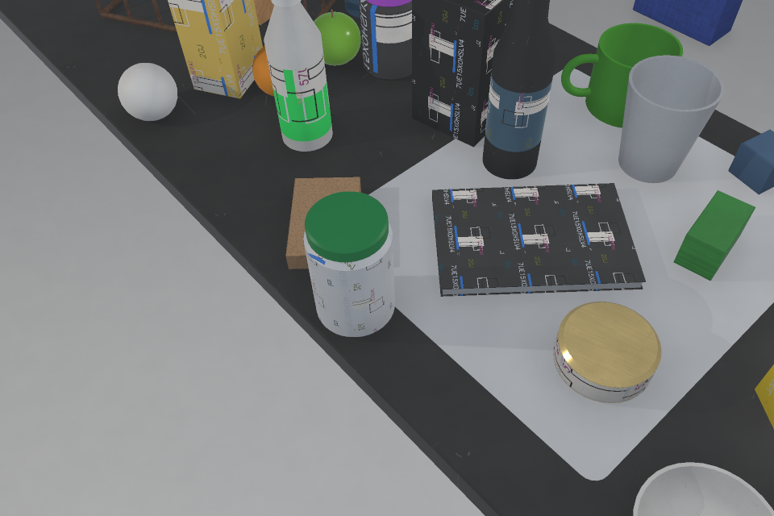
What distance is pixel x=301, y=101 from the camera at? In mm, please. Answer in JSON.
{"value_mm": 742}

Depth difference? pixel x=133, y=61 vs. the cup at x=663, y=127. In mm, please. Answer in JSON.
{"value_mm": 238}

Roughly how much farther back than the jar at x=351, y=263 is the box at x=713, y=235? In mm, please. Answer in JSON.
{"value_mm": 91}

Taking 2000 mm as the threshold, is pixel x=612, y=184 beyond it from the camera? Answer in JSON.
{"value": false}

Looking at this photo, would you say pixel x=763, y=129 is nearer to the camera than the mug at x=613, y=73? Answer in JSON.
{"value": false}

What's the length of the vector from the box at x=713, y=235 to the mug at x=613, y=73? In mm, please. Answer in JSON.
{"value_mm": 222}

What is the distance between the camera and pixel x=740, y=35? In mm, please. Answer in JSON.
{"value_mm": 2211}

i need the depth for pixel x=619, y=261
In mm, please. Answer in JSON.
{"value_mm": 667}

